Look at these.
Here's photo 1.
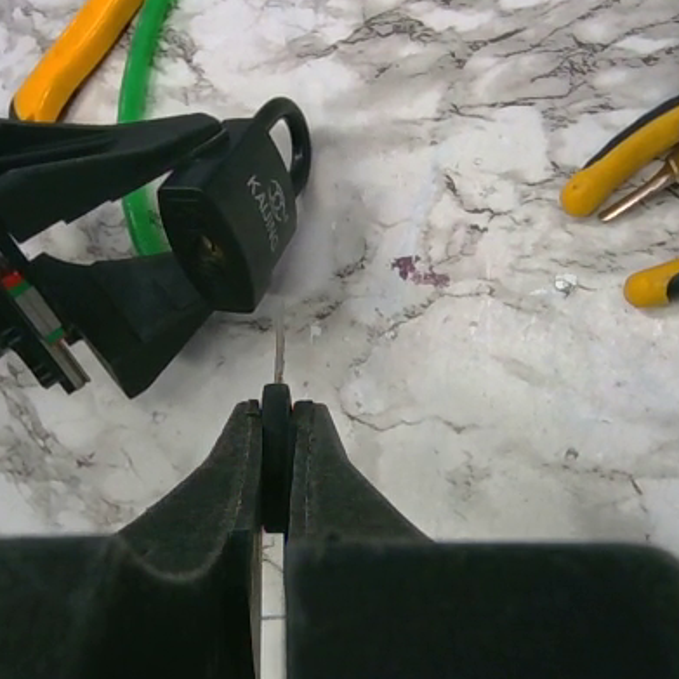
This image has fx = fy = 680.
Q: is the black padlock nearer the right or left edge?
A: Left.
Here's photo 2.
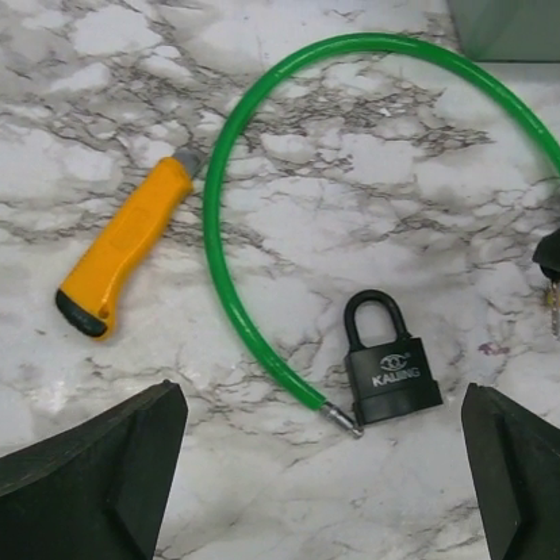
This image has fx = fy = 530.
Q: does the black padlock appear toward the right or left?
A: Right.
